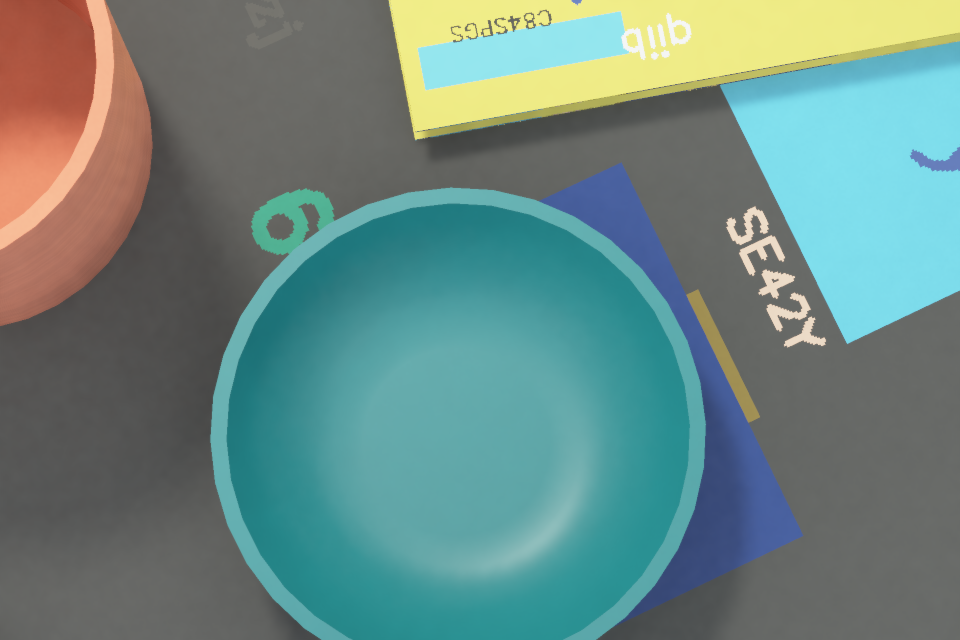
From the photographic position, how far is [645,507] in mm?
552

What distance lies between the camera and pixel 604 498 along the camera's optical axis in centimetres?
56.1

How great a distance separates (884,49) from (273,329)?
136 mm

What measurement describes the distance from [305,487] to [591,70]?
3.90 inches

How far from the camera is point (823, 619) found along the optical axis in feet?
1.86

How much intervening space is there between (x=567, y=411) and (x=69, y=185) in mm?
119

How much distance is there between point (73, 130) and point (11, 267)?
64mm

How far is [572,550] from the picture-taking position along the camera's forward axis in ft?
1.83

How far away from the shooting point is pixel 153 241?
0.57 m

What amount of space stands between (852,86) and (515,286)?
80mm

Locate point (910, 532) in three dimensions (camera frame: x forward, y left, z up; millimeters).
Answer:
(569, -85, -42)

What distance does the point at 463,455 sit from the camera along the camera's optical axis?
0.56m

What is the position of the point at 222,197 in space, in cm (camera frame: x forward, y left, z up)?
(57.4, 5.1, 2.4)

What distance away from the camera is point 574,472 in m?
0.56

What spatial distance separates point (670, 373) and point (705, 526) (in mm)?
37

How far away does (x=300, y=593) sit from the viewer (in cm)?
54.2

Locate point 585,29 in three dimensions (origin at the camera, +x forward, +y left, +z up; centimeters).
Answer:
(57.0, -2.1, 5.7)

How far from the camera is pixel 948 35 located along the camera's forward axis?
581 mm
